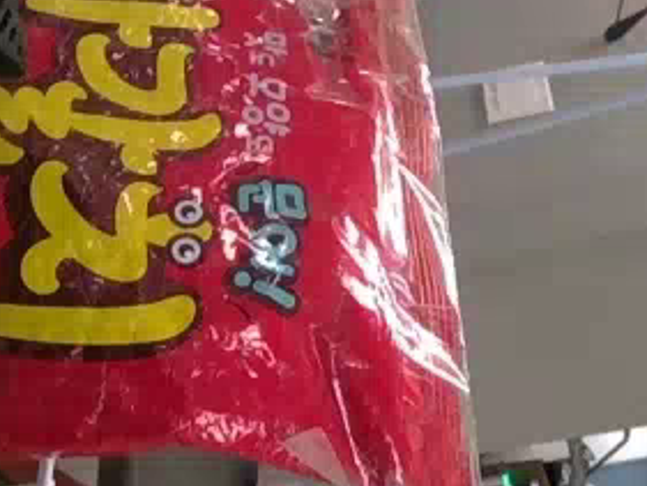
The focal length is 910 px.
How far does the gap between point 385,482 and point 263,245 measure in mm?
55

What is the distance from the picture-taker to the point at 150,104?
0.675 feet

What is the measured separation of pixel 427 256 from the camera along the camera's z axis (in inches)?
8.43

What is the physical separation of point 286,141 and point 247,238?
29 mm

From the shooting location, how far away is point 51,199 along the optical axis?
190 mm

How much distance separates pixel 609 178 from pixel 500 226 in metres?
0.192

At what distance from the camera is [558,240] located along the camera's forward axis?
4.788ft

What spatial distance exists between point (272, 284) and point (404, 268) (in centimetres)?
3.4

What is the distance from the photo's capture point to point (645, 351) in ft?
5.300

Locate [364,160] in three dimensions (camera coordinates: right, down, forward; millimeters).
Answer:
(10, -19, 214)

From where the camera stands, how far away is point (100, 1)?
222 millimetres

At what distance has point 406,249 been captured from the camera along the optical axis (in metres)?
0.209

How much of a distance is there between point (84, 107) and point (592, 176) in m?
1.364

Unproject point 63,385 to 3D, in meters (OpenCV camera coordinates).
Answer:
(-0.050, 0.028, 0.176)

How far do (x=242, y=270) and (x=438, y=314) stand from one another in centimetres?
4.9

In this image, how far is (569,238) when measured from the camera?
1456mm

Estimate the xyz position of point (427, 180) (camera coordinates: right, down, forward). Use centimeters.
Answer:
(2.7, -1.6, 23.3)

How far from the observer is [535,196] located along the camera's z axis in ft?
4.885
